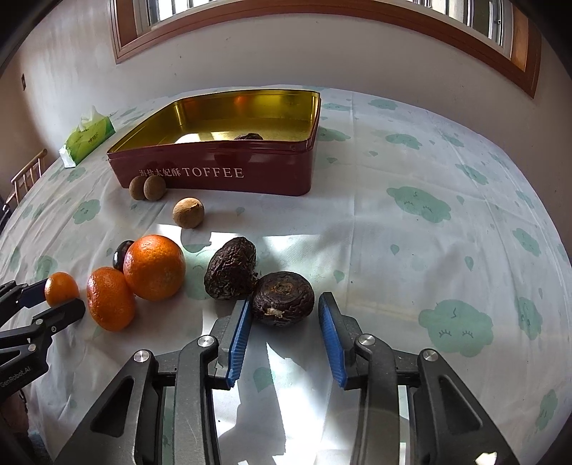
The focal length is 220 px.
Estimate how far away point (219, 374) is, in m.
0.064
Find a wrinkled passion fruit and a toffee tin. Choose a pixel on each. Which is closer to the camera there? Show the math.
Wrinkled passion fruit: at (283, 297), depth ≈ 10.8 cm
Toffee tin: at (228, 175), depth ≈ 17.6 cm
Comparison: 10.8 < 17.6
Answer: wrinkled passion fruit
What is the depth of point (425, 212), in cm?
17.4
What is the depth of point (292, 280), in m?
0.117
